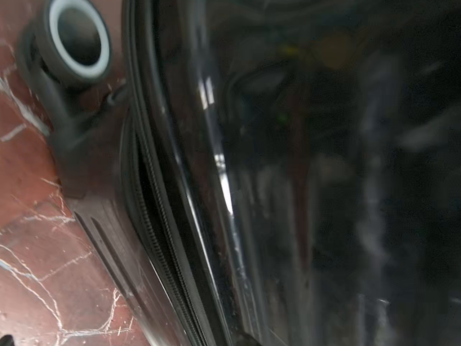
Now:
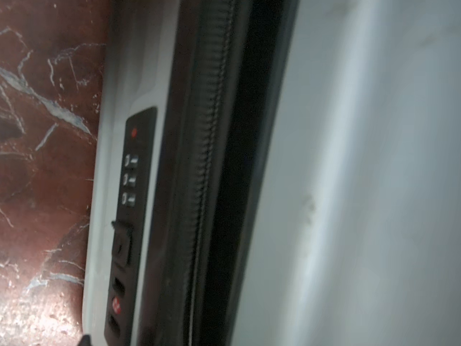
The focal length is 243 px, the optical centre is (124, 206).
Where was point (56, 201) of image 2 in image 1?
[8, 188]
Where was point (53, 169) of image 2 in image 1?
[13, 160]
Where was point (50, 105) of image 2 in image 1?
[24, 109]
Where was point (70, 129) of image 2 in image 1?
[36, 132]
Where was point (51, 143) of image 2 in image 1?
[16, 139]
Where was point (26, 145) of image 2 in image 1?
out of view
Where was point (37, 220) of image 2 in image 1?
out of view
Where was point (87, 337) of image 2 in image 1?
on the gripper
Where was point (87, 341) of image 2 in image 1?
on the gripper
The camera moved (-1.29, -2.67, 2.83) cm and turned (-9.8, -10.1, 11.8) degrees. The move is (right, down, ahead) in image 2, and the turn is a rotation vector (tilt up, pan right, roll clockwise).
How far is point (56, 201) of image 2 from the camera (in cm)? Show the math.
Match in image 1: (8, 188)
Lens distortion: small
Without the rotation = (8, 188) rotated by (9.8, 10.1, -11.8) degrees = (50, 167)
Disparity in y = 167 - 201 = -34 px
Pixels from centre = 167 - 206 = -39 px
Depth = (focal length * move down - pixels from centre * move ahead) / disparity = (243 * (-2.67) - (-39) * 2.83) / (-34) = (-648.81 - (-110.37)) / (-34) = -538.44 / (-34) = 15.8 cm
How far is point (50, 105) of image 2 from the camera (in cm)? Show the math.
Match in image 1: (24, 109)
Lens distortion: small, but non-square pixels can throw off triangulation
Estimated depth: about 15.8 cm
